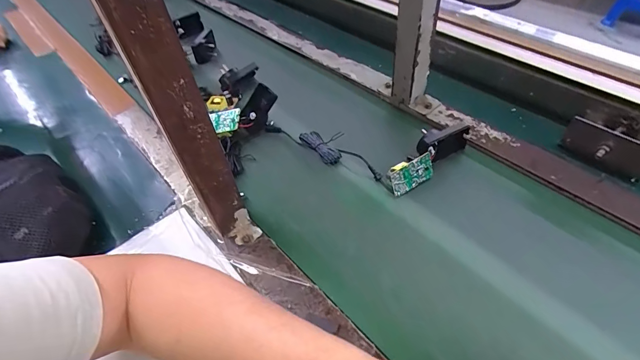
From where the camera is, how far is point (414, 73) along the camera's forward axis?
53.0 centimetres

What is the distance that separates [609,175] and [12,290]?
2.025ft

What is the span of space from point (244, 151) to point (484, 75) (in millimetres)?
416

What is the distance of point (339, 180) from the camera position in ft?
1.595

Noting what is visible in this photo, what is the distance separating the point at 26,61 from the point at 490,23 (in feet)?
3.253

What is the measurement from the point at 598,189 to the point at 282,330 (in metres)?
0.425

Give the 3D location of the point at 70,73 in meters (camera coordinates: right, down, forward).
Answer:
(-0.506, -0.215, 0.732)

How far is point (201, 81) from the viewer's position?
2.272 feet

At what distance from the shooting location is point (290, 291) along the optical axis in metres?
0.383

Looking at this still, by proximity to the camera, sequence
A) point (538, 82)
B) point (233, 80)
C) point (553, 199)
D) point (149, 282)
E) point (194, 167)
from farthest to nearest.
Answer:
point (233, 80), point (538, 82), point (553, 199), point (194, 167), point (149, 282)

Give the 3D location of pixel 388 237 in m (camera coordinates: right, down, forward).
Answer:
(0.080, 0.068, 0.427)

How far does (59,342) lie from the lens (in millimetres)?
238

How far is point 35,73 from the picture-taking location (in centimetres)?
81.1

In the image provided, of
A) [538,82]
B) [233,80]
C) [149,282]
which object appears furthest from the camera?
[233,80]

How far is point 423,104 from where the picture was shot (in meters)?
0.575

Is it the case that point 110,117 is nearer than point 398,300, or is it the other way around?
point 398,300

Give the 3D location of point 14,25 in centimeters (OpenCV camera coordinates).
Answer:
(-84.9, -42.9, 100.4)

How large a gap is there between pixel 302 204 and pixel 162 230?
0.176 meters

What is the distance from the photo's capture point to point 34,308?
240 millimetres

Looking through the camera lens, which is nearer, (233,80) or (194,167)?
(194,167)

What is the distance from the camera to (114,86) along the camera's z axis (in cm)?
91.6

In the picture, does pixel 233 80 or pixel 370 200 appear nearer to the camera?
pixel 370 200

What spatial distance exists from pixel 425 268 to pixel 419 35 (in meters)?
0.304
